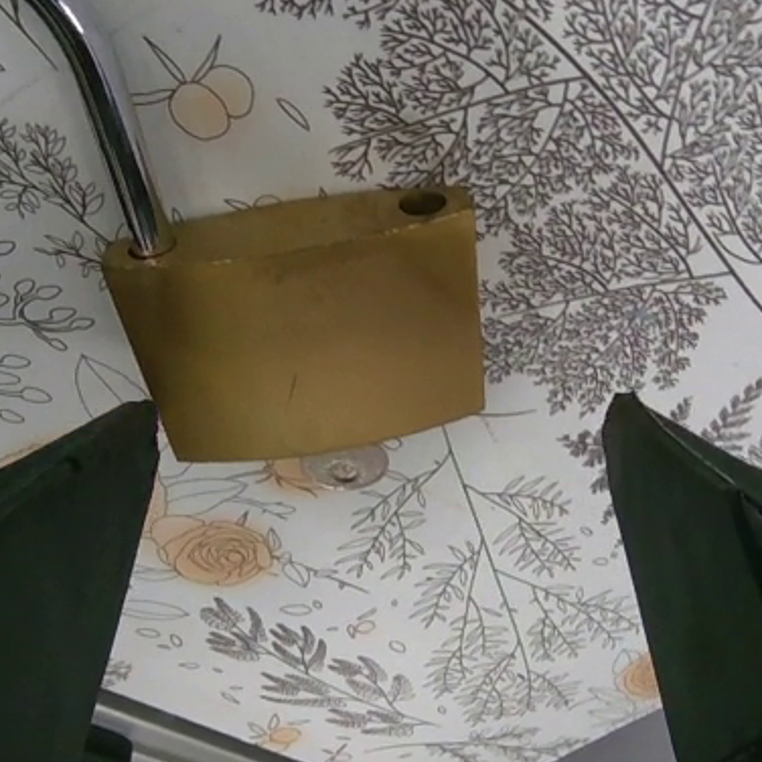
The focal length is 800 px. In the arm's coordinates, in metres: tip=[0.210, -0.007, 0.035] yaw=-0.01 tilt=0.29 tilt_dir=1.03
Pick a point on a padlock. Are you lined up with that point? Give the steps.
Padlock: pixel (309, 325)
Going straight down, the gripper lands at: (375, 390)
Error right in the image ≈ -0.011 m
Error up in the image ≈ 0.016 m
Image right, in the arm's axes = (cos(yaw), sin(yaw)) = (cos(-0.01), sin(-0.01)) = (1.000, -0.010)
Image up, in the arm's axes = (-sin(yaw), cos(yaw)) = (0.010, 1.000)
Move = error right * image right + error up * image up = -0.011 * (1.000, -0.010) + 0.016 * (0.010, 1.000) = (-0.011, 0.016) m
Goal = tip + move = (0.210, -0.007) + (-0.011, 0.016) = (0.199, 0.009) m
Length of the move = sqrt((-0.011)^2 + 0.016^2) = 0.019 m
Lined up (within 0.02 m)? 0.019 < 0.02, so yes
